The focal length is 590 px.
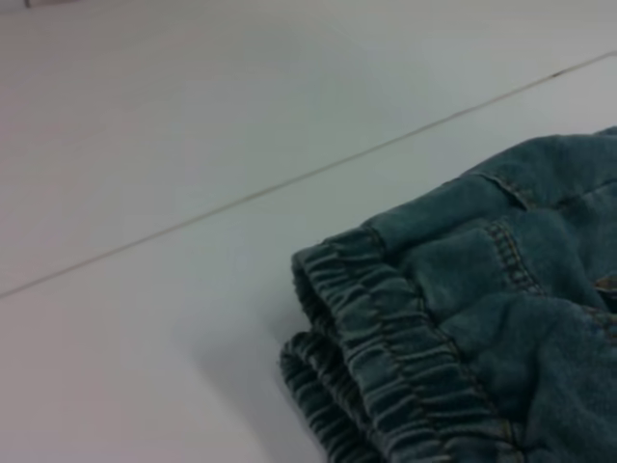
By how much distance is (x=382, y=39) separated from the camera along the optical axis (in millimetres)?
579

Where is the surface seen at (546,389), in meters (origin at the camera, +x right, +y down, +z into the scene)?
(0.085, 0.054, 0.206)

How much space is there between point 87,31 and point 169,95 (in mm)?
234

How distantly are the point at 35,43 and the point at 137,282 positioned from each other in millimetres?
455

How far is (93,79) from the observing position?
0.557m

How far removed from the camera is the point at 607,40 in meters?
0.531

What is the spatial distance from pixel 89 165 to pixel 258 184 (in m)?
0.132

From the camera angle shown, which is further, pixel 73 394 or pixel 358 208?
pixel 358 208

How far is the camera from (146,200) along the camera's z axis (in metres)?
0.384

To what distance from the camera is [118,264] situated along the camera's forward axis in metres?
0.334

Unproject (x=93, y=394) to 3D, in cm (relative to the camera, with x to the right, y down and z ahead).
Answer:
(-9.3, 7.1, 26.3)

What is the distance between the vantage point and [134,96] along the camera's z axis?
1.694 feet

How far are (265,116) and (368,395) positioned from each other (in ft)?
0.982

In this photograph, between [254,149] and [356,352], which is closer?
[356,352]

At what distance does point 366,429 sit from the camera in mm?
220

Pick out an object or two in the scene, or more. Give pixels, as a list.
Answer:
- elastic band (386, 358)

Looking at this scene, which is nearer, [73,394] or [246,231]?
[73,394]

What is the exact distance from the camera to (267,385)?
0.850 feet
